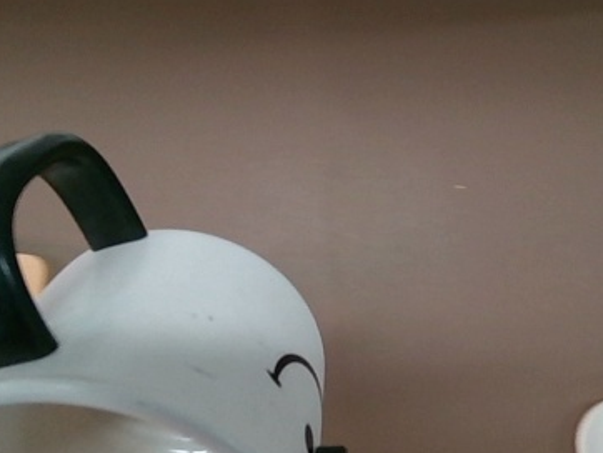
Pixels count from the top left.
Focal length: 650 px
Query: Give me the range from the camera to the point at x=269, y=292.
Result: 6.5 in
Query: Could you tell me how far apart the point at x=54, y=413 and the point at x=508, y=255 really are?
Result: 15.5 in
Query: Find the white smiley-face mug and give the pixel.
Result: x=117, y=400
